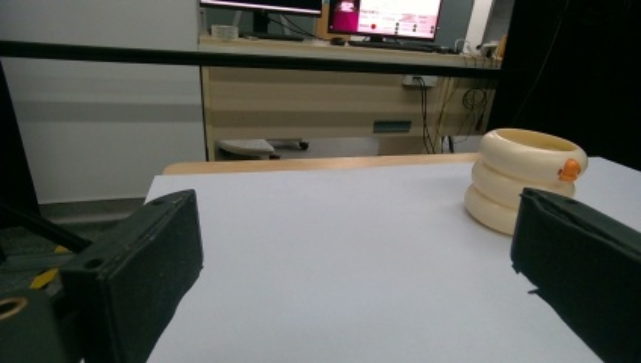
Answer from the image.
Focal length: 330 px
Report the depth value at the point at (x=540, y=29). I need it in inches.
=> I'd estimate 47.2 inches.
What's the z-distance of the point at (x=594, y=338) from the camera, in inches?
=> 2.7 inches or so.
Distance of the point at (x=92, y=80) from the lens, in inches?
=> That's 46.8 inches.
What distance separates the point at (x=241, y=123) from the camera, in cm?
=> Close to 145.6 centimetres.
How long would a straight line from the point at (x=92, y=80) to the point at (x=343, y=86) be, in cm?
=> I'd say 99.3 centimetres.
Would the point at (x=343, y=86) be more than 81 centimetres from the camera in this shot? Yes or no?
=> Yes.
